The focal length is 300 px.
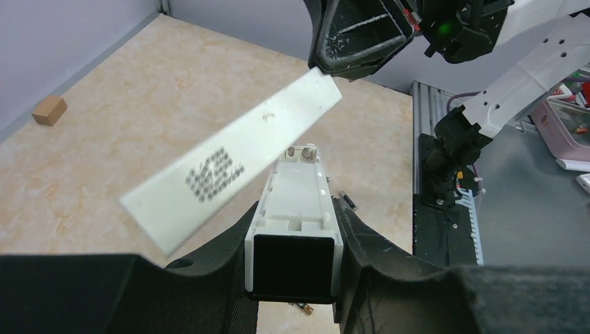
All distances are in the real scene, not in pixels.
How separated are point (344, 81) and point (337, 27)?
0.581 m

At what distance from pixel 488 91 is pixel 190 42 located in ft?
2.181

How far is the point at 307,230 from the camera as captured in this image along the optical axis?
94 millimetres

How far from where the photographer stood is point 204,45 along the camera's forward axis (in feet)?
2.451

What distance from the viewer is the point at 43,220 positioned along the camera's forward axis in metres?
0.426

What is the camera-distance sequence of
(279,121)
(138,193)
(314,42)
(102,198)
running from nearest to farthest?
1. (138,193)
2. (279,121)
3. (314,42)
4. (102,198)

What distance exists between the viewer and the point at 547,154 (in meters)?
0.759

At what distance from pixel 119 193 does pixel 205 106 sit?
9.50 inches

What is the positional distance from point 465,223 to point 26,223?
2.356 ft

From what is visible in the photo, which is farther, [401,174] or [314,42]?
[401,174]

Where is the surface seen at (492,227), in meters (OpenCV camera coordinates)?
(0.377, 0.119, 0.582)

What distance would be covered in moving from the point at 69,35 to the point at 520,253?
3.147 ft

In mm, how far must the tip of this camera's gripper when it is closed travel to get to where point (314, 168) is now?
26

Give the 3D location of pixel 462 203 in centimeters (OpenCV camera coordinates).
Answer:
(32.8, 7.4, 60.3)

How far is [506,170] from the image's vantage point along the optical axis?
0.694 meters

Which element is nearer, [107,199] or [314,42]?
[314,42]

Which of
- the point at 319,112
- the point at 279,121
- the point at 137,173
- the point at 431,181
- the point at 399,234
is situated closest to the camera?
the point at 279,121

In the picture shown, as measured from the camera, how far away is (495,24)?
317mm

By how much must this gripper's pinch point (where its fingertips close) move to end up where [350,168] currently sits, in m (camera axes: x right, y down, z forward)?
(0.101, -0.016, 0.454)

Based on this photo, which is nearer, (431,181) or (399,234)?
(399,234)

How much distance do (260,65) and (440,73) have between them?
18.96 inches

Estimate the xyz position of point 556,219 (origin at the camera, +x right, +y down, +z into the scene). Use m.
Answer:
(0.543, 0.111, 0.628)

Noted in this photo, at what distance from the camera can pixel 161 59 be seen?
68.5 cm

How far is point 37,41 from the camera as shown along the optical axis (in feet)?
1.712

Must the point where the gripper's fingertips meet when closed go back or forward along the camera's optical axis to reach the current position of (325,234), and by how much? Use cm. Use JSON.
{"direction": "back", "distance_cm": 5.7}

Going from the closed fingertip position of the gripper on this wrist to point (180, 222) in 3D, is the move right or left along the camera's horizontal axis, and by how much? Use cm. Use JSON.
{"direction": "left", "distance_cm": 4.8}

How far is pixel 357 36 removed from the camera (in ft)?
0.731
